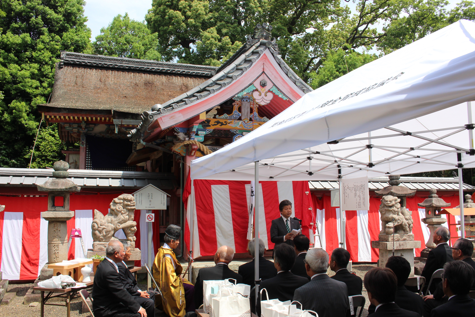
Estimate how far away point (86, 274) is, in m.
5.473
